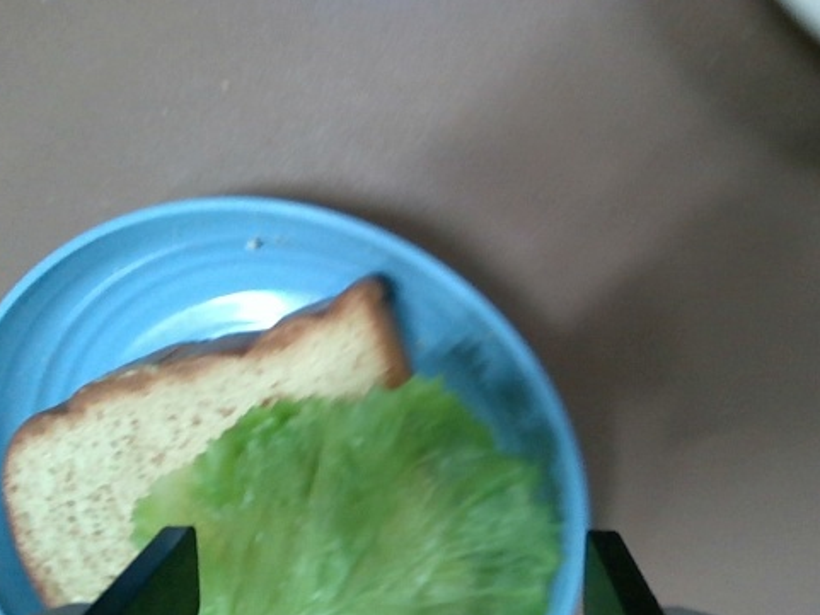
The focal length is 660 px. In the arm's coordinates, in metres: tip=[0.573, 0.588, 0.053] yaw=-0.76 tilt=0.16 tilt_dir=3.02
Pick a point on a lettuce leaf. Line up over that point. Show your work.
Lettuce leaf: pixel (355, 557)
Spot straight below the gripper: (410, 511)
Error right in the image ≈ -0.014 m
Error up in the image ≈ -0.010 m
Image right, in the arm's axes = (cos(yaw), sin(yaw)) = (cos(-0.76), sin(-0.76)) = (0.725, -0.689)
Image up, in the arm's axes = (-sin(yaw), cos(yaw)) = (0.689, 0.725)
Move = error right × image right + error up × image up = -0.014 × (0.725, -0.689) + (-0.010) × (0.689, 0.725) = (-0.017, 0.002) m
Target = tip + move = (0.573, 0.588) + (-0.017, 0.002) = (0.556, 0.590) m
Length of the move = √((-0.017)² + 0.002²) = 0.017 m
Lined up before the move (within 0.02 m)? 0.017 < 0.02, so yes
